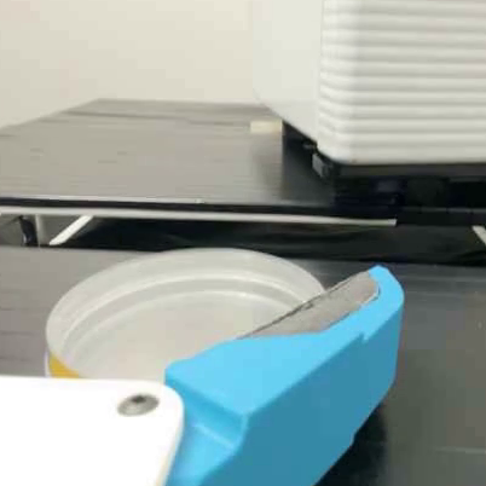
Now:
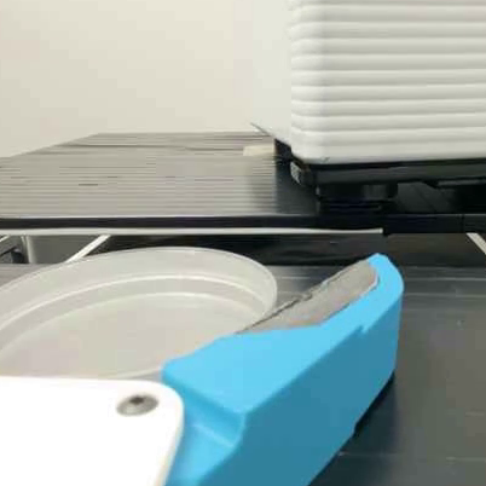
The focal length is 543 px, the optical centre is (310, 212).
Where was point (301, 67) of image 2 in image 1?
[336, 72]
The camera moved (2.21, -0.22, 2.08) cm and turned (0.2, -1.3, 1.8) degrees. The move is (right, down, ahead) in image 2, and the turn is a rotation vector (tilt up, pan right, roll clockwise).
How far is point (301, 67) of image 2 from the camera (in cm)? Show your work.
Same point in image 1: (336, 72)
Lens distortion: small
Corrected for the turn = (336, 72) rotated by (-0.2, 1.3, -1.8) degrees = (344, 73)
Parallax in x = 344 - 301 = 43 px
Pixels from centre = 344 - 310 = 34 px
Depth = (focal length * move right - pixels from centre * move ahead) / parallax = (543 * 2.21 - 34 * 2.08) / 43 = (1200.03 - 70.72) / 43 = 1129.31 / 43 = 26.3 cm
